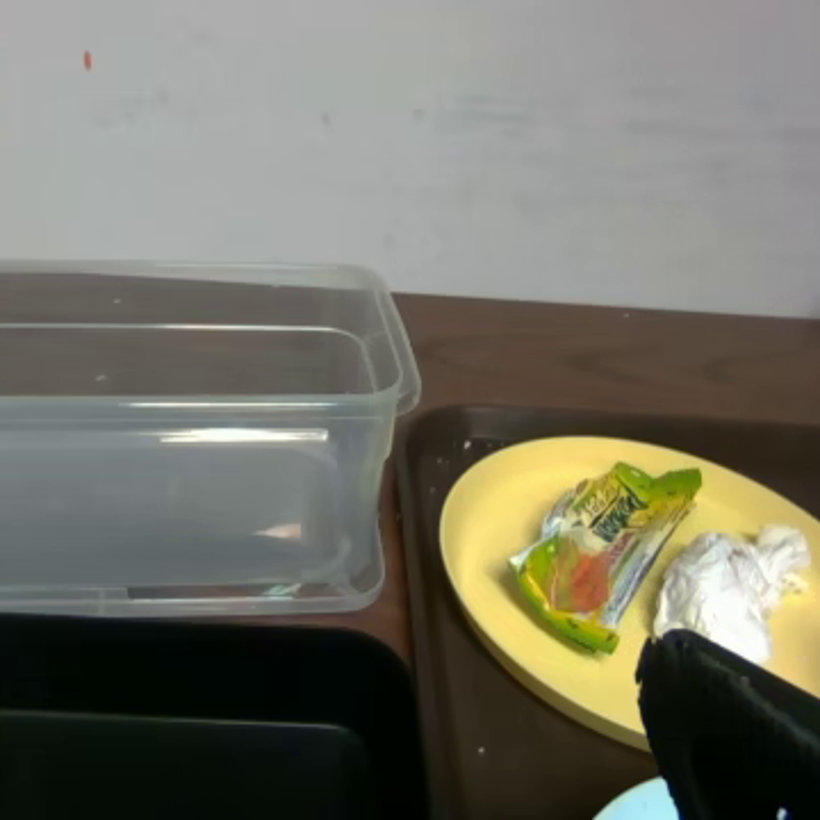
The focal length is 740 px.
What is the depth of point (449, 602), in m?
0.317
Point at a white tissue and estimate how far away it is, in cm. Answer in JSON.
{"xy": [734, 577], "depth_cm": 29.9}
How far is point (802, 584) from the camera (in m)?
0.322
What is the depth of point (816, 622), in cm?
30.7
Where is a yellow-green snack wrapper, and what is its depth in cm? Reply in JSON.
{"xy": [611, 522], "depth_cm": 35.4}
